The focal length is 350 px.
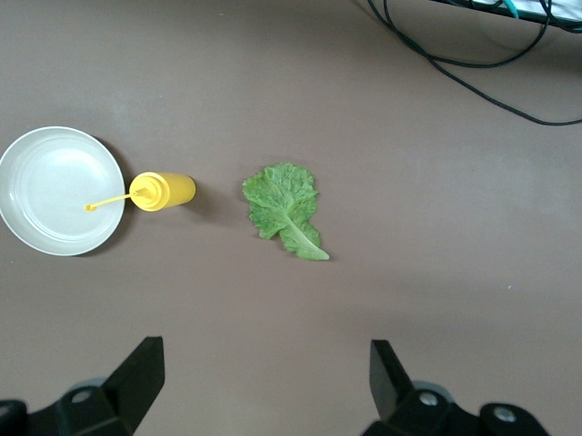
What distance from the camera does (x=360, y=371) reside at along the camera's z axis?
0.600m

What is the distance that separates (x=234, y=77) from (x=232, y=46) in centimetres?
4.7

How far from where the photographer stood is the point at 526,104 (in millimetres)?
558

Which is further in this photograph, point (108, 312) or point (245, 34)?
point (108, 312)

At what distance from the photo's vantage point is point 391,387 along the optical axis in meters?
0.115

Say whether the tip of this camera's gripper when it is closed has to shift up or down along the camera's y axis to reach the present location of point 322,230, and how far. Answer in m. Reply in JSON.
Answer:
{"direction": "up", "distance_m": 0.042}

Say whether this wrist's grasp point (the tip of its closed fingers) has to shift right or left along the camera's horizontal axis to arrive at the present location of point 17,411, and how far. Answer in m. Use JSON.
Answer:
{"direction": "left", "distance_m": 0.067}

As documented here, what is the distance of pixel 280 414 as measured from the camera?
60.6cm

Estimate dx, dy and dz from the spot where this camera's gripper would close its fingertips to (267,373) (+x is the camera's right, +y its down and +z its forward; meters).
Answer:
(-0.033, 0.204, 0.434)

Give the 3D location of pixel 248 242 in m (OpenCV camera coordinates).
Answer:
(-0.073, 0.038, 0.574)

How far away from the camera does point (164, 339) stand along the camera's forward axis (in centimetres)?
58.8

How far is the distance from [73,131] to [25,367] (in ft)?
1.333

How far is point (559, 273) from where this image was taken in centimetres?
58.8

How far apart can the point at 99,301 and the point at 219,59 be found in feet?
1.437

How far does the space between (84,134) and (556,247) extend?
778mm

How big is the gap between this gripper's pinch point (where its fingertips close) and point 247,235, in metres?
0.415

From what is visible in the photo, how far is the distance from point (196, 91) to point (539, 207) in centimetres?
58.6

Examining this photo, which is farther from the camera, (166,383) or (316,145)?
(166,383)

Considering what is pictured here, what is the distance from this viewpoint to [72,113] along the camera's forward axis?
0.548 metres

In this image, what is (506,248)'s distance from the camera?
581 millimetres

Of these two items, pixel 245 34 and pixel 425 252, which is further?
pixel 425 252

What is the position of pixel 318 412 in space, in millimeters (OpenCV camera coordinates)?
(44, 336, 606)

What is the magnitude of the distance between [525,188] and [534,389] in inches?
13.84

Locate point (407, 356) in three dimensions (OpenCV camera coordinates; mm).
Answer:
(195, 235, 598)

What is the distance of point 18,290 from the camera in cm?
57.5
